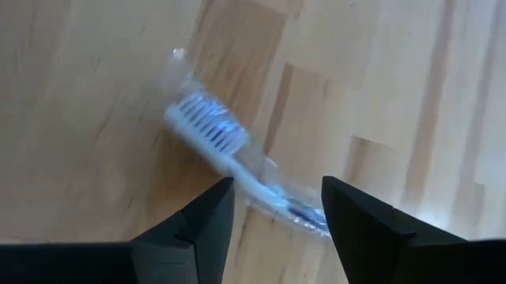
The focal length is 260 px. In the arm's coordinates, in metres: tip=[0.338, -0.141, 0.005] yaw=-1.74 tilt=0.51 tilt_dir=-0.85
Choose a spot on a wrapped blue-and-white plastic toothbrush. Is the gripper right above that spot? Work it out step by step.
Wrapped blue-and-white plastic toothbrush: pixel (236, 175)
Where the gripper would land: (277, 183)
Error right in the picture ≈ -0.020 m
Error up in the picture ≈ 0.005 m
Picture right, in the arm's axes = (cos(yaw), sin(yaw)) = (cos(-1.74), sin(-1.74)) = (-0.168, -0.986)
Picture up, in the arm's axes = (-sin(yaw), cos(yaw)) = (0.986, -0.168)
Move = error right × picture right + error up × picture up = -0.020 × (-0.168, -0.986) + 0.005 × (0.986, -0.168) = (0.008, 0.019) m
Target = tip + move = (0.338, -0.141) + (0.008, 0.019) = (0.346, -0.122) m
Distance to move = √(0.008² + 0.019²) = 0.021 m
Lined up (within 0.02 m)? 0.021 ≥ 0.02, so no
